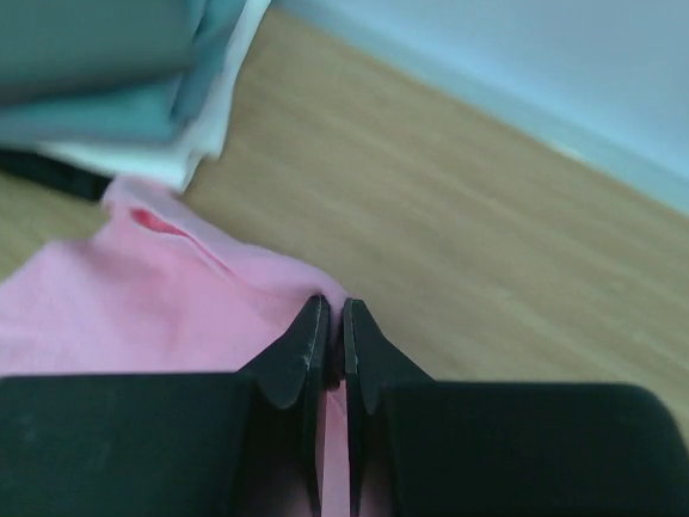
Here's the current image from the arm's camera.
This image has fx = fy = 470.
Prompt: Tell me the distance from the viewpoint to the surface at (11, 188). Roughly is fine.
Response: 24 centimeters

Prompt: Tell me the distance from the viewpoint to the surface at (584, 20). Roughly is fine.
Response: 25 centimeters

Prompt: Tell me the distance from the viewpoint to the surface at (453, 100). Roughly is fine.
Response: 29 centimeters

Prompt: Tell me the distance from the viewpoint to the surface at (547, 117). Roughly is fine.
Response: 28 centimeters

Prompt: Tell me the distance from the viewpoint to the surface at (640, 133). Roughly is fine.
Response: 27 centimeters

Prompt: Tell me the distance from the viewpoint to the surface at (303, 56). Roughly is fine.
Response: 30 centimeters

